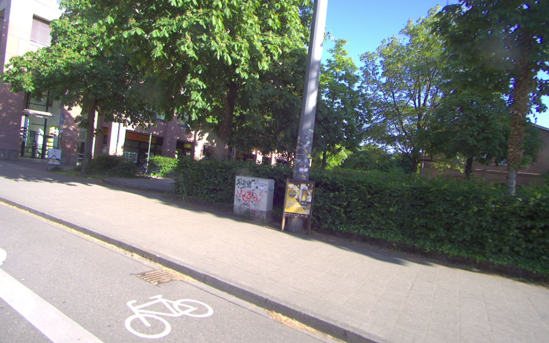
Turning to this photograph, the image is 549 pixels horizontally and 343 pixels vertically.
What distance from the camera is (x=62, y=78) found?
12703 millimetres

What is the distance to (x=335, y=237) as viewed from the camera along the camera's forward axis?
703cm

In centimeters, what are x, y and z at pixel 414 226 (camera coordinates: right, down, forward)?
(312, 119, 642)

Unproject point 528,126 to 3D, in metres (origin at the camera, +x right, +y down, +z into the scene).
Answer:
(5.77, -0.99, 6.52)

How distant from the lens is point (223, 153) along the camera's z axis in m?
11.0

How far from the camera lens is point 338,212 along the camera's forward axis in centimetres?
721

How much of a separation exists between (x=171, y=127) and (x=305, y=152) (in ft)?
90.2

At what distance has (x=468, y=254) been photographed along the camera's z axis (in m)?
5.67

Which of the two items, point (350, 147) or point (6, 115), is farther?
point (6, 115)

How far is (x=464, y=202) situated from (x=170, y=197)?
354 inches

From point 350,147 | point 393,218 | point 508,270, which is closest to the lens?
point 508,270

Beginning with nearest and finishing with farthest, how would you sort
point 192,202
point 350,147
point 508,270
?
point 508,270 < point 192,202 < point 350,147

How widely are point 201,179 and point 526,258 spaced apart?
28.1 ft

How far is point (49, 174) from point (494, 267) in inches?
722

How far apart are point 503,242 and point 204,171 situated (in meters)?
8.06

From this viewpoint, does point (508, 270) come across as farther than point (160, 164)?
No

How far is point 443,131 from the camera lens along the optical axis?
58.2 feet

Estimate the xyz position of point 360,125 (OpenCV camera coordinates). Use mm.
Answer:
(6322, -3220, 21211)

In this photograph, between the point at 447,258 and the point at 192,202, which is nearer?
the point at 447,258

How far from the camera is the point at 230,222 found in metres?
7.51

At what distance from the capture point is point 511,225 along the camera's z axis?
5.50 m

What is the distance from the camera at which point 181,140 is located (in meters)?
33.6

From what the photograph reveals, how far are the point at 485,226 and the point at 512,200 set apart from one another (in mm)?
947
